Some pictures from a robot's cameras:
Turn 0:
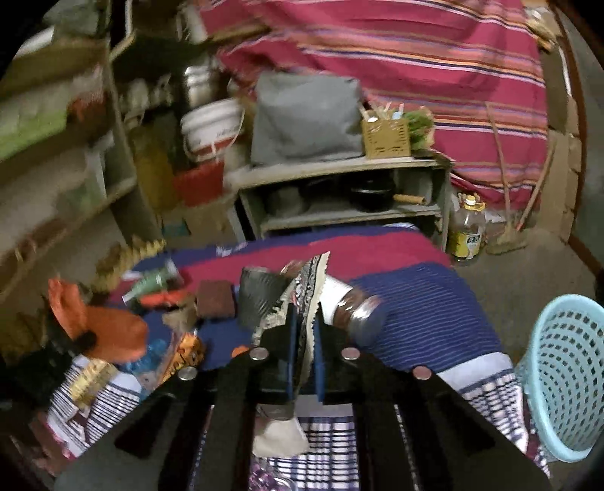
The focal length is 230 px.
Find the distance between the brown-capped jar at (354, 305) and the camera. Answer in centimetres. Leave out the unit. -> 22
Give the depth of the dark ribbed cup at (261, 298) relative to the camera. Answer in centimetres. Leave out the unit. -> 26
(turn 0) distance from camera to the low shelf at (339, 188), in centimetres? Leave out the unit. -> 93
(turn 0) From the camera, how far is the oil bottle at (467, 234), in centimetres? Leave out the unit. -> 87
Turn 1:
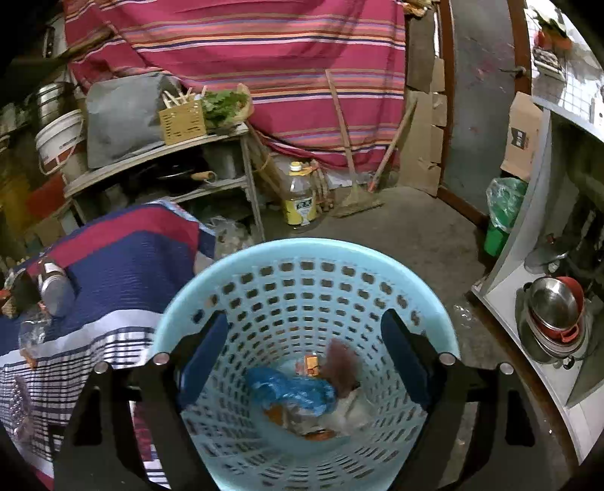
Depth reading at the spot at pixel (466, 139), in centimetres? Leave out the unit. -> 99
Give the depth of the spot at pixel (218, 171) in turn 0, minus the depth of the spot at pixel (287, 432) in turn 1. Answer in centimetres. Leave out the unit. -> 52
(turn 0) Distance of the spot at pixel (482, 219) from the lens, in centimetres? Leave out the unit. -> 87
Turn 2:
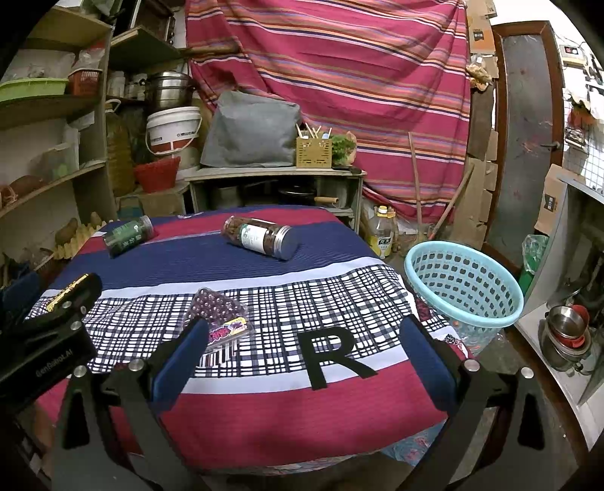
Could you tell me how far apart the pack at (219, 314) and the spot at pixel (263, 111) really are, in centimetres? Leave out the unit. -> 90
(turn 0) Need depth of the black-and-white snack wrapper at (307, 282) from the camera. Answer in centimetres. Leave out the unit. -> 13
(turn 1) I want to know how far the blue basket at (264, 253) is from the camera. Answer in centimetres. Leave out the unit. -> 25
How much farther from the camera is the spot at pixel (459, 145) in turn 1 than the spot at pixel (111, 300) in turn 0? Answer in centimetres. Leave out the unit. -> 63
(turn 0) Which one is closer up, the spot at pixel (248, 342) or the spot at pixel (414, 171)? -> spot at pixel (248, 342)
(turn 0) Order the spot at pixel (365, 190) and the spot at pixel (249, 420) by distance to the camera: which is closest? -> spot at pixel (249, 420)
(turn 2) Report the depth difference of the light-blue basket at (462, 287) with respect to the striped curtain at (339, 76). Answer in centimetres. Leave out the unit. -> -60
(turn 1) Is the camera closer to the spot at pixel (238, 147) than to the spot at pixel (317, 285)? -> no
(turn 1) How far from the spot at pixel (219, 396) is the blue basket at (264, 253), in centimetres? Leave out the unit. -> 18
